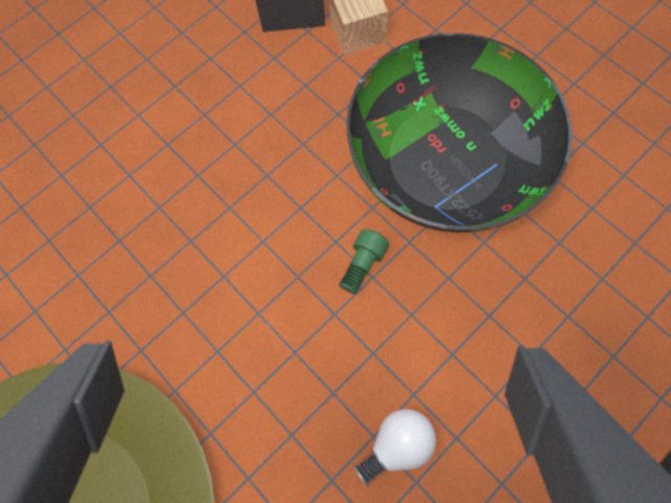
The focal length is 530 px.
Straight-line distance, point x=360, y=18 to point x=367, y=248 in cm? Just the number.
19.4
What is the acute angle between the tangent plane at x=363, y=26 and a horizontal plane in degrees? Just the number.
90
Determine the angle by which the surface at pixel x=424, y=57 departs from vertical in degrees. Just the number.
25
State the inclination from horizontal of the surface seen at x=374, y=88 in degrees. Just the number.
64
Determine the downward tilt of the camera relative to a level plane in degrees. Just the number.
72
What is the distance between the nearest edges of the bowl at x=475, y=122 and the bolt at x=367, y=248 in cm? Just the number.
1.9
